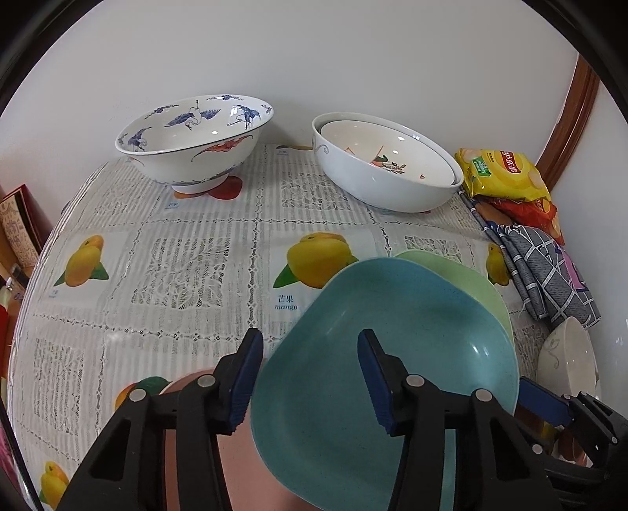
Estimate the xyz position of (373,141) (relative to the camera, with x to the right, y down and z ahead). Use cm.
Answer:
(9.6, -19.7, 31.5)

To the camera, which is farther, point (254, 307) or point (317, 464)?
point (254, 307)

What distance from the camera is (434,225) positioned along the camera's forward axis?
273 millimetres

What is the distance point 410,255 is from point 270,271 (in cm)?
11.9

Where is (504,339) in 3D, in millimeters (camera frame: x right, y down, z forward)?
(127, 43, 116)

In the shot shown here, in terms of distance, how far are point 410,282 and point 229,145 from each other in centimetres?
18.3

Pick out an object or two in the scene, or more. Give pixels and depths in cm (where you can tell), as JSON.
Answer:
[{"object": "large white bowl", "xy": [385, 165]}, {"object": "teal plate", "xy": [393, 334], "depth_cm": 14.0}, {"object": "blue-and-white crane bowl", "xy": [192, 138], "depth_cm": 26.4}, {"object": "green plate", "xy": [463, 275], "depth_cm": 19.6}]

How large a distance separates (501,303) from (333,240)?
17.8 cm

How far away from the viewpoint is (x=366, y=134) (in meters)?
0.310

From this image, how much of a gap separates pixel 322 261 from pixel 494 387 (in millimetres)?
167

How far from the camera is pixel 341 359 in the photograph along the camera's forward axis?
12.9 centimetres

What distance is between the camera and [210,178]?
0.215 meters

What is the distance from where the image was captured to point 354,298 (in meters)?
0.142

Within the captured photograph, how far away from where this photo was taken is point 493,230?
0.282 meters

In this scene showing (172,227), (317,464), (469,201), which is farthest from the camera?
(469,201)

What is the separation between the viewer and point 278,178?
0.908ft

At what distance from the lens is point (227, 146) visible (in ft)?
0.600

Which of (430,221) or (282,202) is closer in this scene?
(282,202)
